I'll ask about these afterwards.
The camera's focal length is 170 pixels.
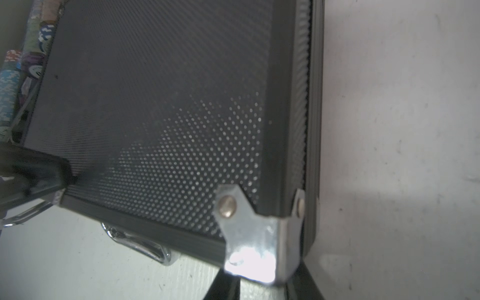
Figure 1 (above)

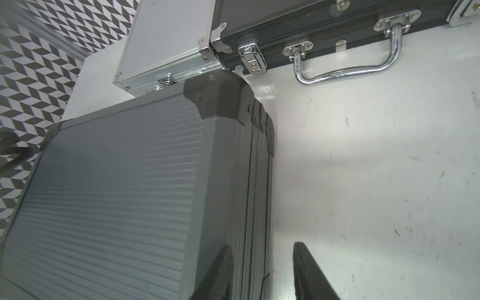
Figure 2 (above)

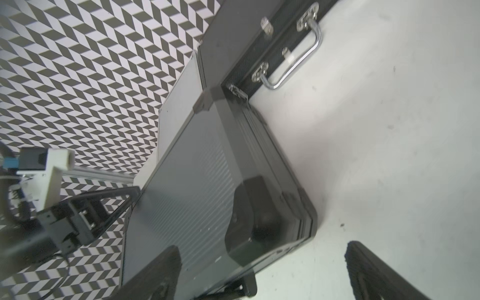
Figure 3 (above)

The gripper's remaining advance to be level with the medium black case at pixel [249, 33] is twenty-five centimetres.
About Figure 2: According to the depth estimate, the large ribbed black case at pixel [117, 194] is fifteen centimetres from the camera.
